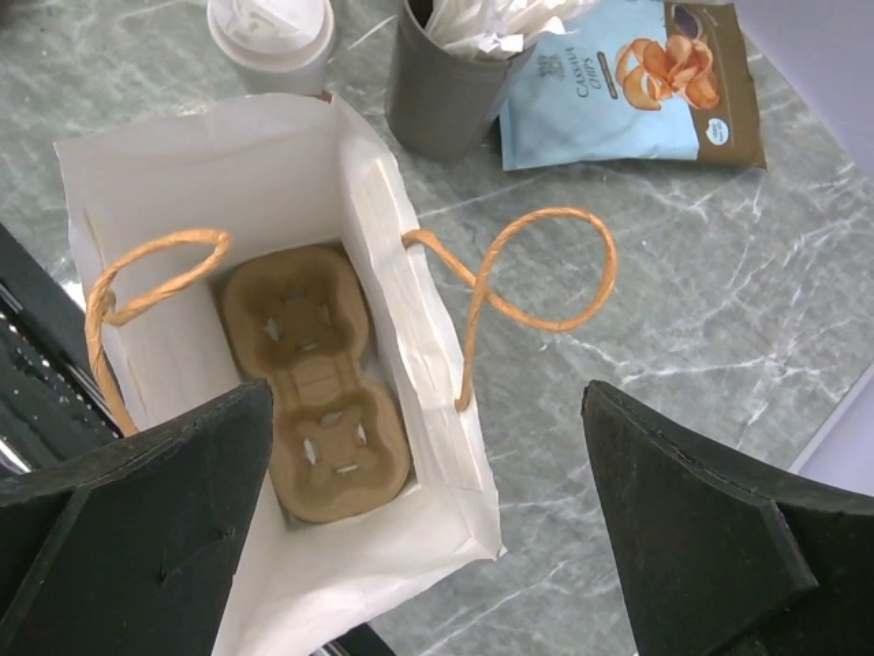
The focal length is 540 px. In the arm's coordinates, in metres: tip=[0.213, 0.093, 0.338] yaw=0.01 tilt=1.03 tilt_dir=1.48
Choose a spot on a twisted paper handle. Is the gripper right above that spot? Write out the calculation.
Twisted paper handle: pixel (426, 238)
Going straight down, the gripper lands at: (382, 400)
Error right in the picture ≈ 0.007 m
Error up in the picture ≈ 0.063 m
Picture right, in the arm's axes = (cos(yaw), sin(yaw)) = (cos(0.01), sin(0.01)) = (1.000, 0.010)
Picture up, in the arm's axes = (-sin(yaw), cos(yaw)) = (-0.010, 1.000)
Move = error right × picture right + error up × picture up = 0.007 × (1.000, 0.010) + 0.063 × (-0.010, 1.000) = (0.006, 0.063) m
Goal = tip + move = (0.213, 0.093) + (0.006, 0.063) = (0.219, 0.156) m
Distance to move = √(0.006² + 0.063²) = 0.063 m
Lined up (within 0.02 m)? 0.063 ≥ 0.02, so no
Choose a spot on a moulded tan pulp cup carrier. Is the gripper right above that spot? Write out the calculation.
Moulded tan pulp cup carrier: pixel (292, 304)
Going straight down, the gripper lands at: (382, 400)
Error right in the picture ≈ -0.076 m
Error up in the picture ≈ 0.080 m
Picture right, in the arm's axes = (cos(yaw), sin(yaw)) = (cos(0.01), sin(0.01)) = (1.000, 0.010)
Picture up, in the arm's axes = (-sin(yaw), cos(yaw)) = (-0.010, 1.000)
Move = error right × picture right + error up × picture up = -0.076 × (1.000, 0.010) + 0.080 × (-0.010, 1.000) = (-0.077, 0.079) m
Goal = tip + move = (0.213, 0.093) + (-0.077, 0.079) = (0.136, 0.172) m
Distance to move = √((-0.077)² + 0.079²) = 0.110 m
Lined up (within 0.02 m)? 0.110 ≥ 0.02, so no
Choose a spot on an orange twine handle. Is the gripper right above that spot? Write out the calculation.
Orange twine handle: pixel (101, 310)
Going straight down, the gripper lands at: (382, 400)
Error right in the picture ≈ -0.103 m
Error up in the picture ≈ 0.026 m
Picture right, in the arm's axes = (cos(yaw), sin(yaw)) = (cos(0.01), sin(0.01)) = (1.000, 0.010)
Picture up, in the arm's axes = (-sin(yaw), cos(yaw)) = (-0.010, 1.000)
Move = error right × picture right + error up × picture up = -0.103 × (1.000, 0.010) + 0.026 × (-0.010, 1.000) = (-0.103, 0.025) m
Goal = tip + move = (0.213, 0.093) + (-0.103, 0.025) = (0.110, 0.118) m
Distance to move = √((-0.103)² + 0.025²) = 0.106 m
Lined up (within 0.02 m)? 0.106 ≥ 0.02, so no
